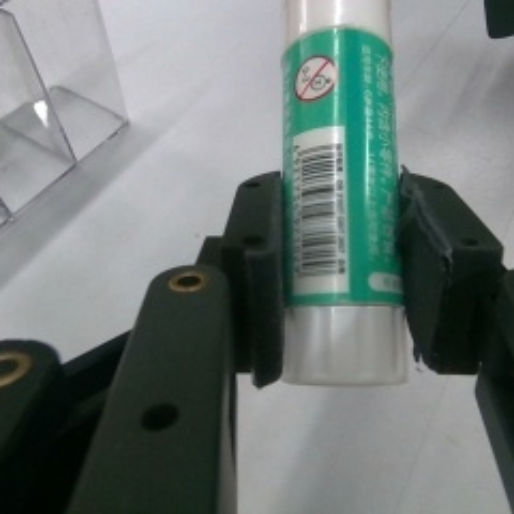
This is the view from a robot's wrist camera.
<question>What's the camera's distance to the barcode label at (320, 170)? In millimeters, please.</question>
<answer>98 mm</answer>
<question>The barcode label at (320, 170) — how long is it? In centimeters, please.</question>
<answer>3.5 cm</answer>
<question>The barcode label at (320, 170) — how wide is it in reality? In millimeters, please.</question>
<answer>11 mm</answer>
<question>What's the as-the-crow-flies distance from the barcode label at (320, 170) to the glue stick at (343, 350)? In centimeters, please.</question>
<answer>3.8 cm</answer>
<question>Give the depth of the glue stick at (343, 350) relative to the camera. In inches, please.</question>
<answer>3.6 in</answer>
